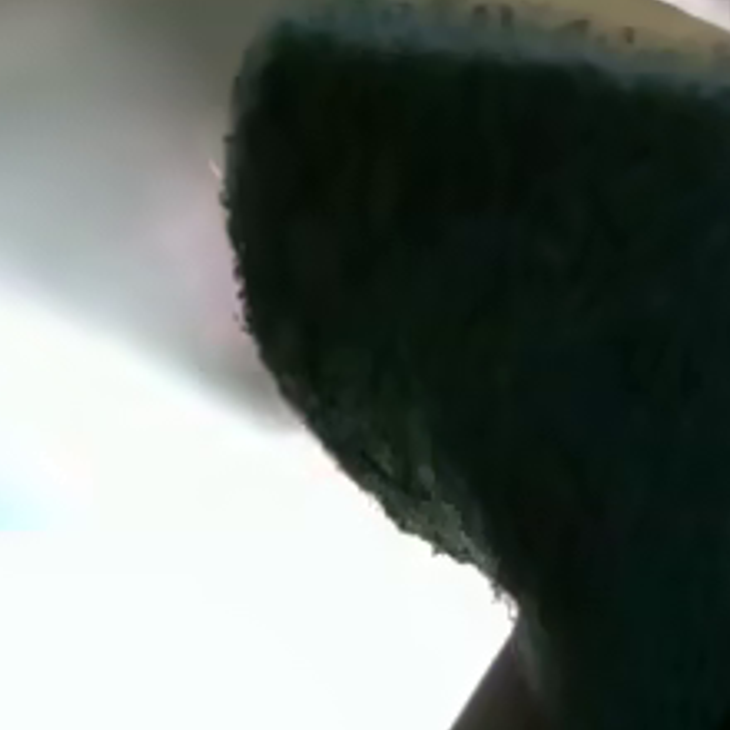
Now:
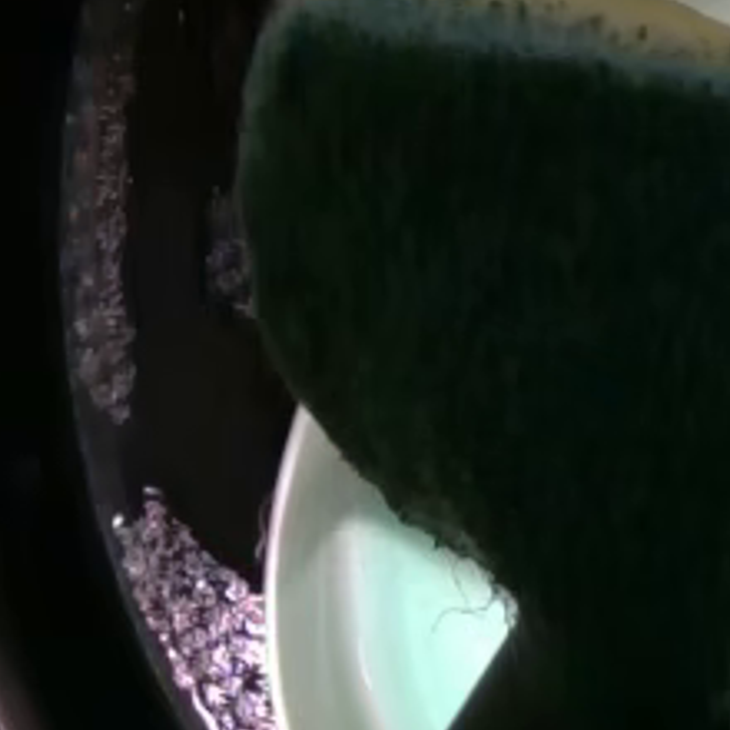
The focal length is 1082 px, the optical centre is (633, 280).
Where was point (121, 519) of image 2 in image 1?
out of view
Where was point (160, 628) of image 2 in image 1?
out of view
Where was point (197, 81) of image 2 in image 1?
out of view
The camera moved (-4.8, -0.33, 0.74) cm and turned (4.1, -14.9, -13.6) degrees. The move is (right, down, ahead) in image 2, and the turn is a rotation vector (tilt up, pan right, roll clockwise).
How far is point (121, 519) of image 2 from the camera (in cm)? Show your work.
In image 1: out of view, so can't triangulate
Depth by eye ~ 15.0 cm
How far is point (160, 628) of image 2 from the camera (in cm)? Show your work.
In image 1: out of view, so can't triangulate
Depth by eye ~ 15.4 cm
